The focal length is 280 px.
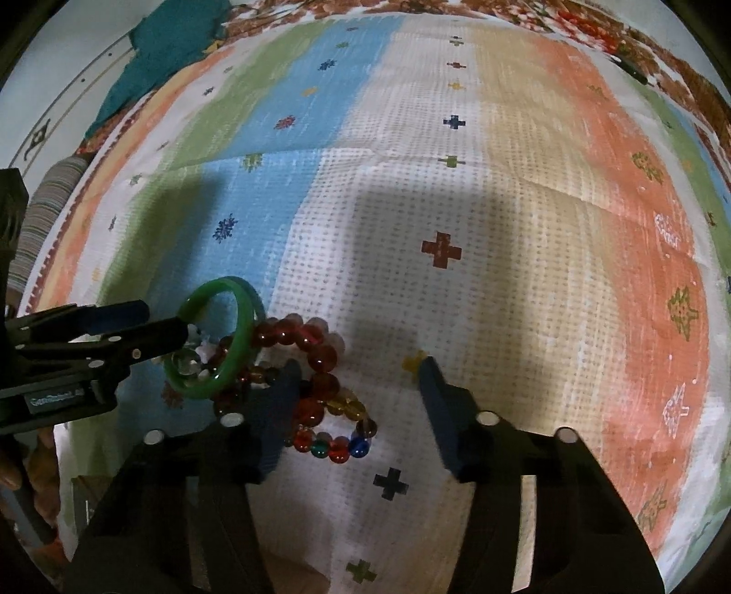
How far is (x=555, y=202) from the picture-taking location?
5.22 inches

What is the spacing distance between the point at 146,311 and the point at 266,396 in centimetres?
14.9

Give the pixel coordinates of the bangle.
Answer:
(244,338)

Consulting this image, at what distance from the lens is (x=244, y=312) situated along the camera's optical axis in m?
0.135

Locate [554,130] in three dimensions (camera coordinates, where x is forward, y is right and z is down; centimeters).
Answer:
(15.3, 14.9, -13.1)

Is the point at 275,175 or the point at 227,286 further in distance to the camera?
the point at 275,175

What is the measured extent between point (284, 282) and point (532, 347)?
130 millimetres

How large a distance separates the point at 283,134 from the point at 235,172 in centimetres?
5.0

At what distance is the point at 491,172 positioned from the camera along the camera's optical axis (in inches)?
5.69

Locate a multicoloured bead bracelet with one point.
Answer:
[338,446]

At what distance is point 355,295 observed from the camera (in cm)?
13.7

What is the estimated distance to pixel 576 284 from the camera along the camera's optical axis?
118mm

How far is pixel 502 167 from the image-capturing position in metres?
0.145

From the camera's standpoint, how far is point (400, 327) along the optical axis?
0.420 ft

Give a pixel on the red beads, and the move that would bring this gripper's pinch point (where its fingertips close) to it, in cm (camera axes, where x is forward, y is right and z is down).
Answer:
(310, 338), offset (-0.3, -2.6, -1.8)

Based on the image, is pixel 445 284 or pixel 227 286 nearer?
pixel 445 284

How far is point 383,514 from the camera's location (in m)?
0.101

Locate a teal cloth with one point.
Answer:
(168, 50)

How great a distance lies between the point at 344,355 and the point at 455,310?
0.056 meters

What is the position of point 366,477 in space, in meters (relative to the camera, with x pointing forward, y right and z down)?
(0.109, 0.001, 0.081)

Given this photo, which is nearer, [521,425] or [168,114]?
[521,425]
